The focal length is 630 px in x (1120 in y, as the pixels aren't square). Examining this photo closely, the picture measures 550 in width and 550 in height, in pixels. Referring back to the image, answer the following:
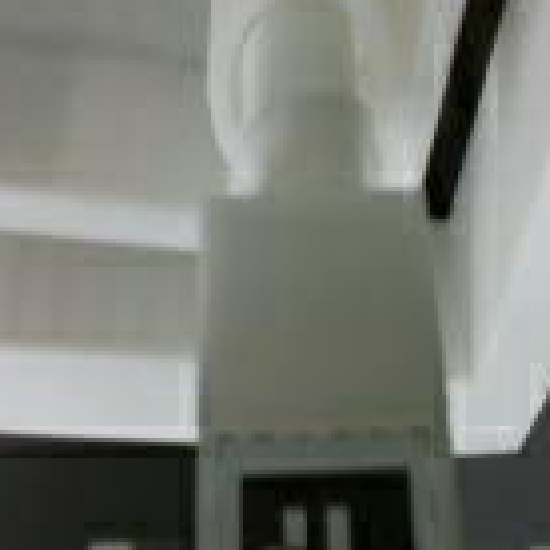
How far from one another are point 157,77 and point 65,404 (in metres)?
0.05

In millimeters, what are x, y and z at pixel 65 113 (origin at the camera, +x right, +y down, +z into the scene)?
(-44, -19, 134)

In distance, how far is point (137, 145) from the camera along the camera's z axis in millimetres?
132

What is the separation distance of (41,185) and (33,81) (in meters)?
0.02

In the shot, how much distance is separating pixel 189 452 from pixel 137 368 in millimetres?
69

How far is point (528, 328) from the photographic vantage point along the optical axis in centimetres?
14.4

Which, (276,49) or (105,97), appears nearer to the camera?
(276,49)

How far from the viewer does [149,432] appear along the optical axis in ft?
0.53

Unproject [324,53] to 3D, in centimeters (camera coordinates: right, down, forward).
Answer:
(0.7, -1.9, 9.4)

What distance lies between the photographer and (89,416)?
6.19 inches

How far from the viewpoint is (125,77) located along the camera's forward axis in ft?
0.45

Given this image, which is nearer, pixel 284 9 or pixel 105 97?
pixel 284 9

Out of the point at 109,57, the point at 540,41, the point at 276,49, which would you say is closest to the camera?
the point at 276,49

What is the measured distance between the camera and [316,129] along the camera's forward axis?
0.291 feet

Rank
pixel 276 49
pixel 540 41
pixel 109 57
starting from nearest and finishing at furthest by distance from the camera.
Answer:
pixel 276 49 → pixel 540 41 → pixel 109 57

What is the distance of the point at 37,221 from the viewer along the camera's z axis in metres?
0.13

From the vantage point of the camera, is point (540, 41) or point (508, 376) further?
point (508, 376)

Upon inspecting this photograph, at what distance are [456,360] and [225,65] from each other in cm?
8.0

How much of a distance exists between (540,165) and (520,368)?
0.04 m

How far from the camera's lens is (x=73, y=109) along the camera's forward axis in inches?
5.27

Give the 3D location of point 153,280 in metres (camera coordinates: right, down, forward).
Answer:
(-0.030, 0.001, 0.156)

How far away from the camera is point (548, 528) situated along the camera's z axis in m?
0.25
